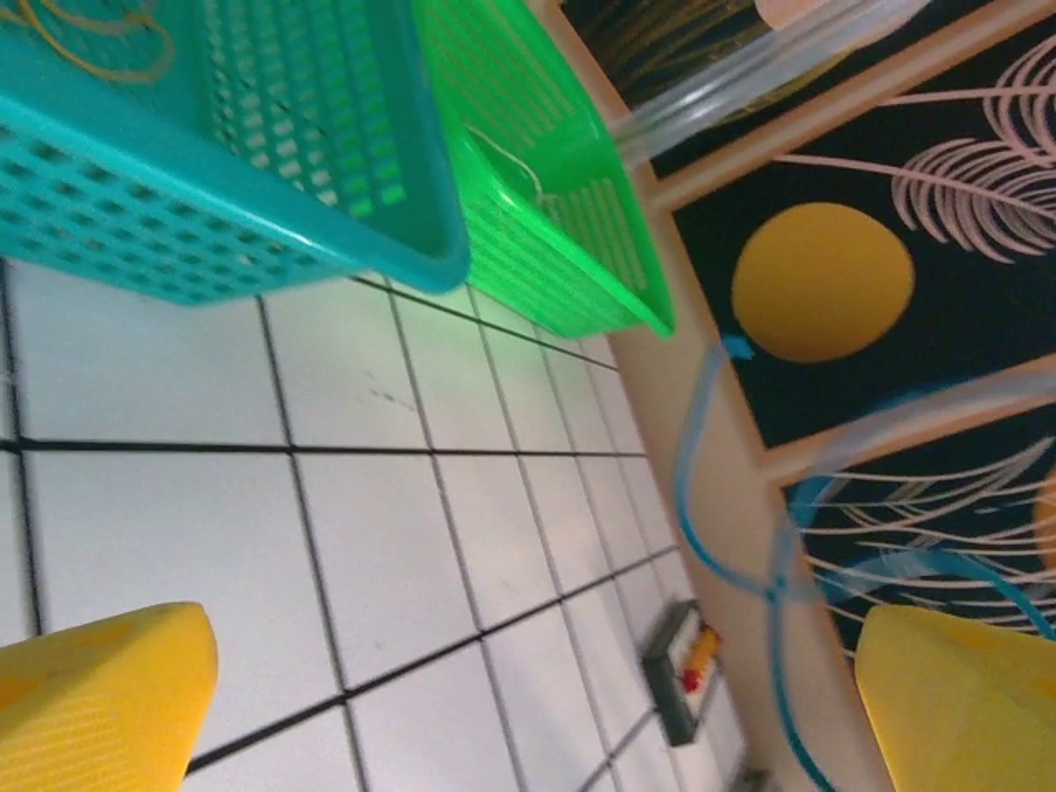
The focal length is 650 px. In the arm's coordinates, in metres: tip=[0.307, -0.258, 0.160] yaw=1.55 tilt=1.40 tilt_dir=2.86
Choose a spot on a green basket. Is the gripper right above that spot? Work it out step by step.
Green basket: pixel (558, 230)
Where the gripper would land: left of the picture
Error right in the picture ≈ 0.094 m
Error up in the picture ≈ 0.293 m
Picture right, in the arm's axes = (cos(yaw), sin(yaw)) = (cos(1.55), sin(1.55)) = (0.021, 1.000)
Picture up, in the arm's axes = (-sin(yaw), cos(yaw)) = (-1.000, 0.021)
Move = error right · picture right + error up · picture up = 0.094 · (0.021, 1.000) + 0.293 · (-1.000, 0.021) = (-0.291, 0.100) m
New position = tip + move = (0.307, -0.258) + (-0.291, 0.100) = (0.016, -0.158) m
Length of the move = √((-0.291)² + 0.100²) = 0.308 m
Lined up (within 0.02 m)? 0.308 ≥ 0.02, so no
